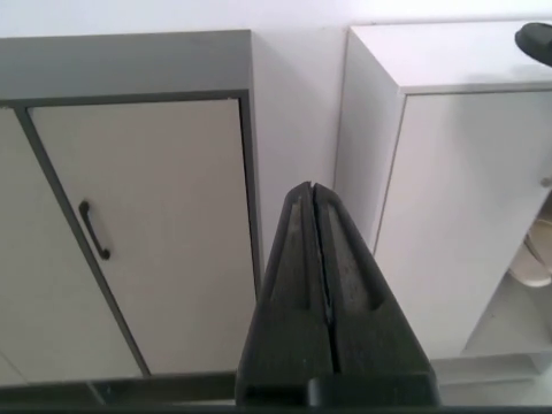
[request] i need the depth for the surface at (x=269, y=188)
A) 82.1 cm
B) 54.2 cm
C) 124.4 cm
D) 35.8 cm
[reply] A
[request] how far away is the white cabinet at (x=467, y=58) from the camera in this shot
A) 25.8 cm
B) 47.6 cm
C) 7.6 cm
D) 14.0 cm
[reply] B
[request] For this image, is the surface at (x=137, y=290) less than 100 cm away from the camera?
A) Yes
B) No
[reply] A
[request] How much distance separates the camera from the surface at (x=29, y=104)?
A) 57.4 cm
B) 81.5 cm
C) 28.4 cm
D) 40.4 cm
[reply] D
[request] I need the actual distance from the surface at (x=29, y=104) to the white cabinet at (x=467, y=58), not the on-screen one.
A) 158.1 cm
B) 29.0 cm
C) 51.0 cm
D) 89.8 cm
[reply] C
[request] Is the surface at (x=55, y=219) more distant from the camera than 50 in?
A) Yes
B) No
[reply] B
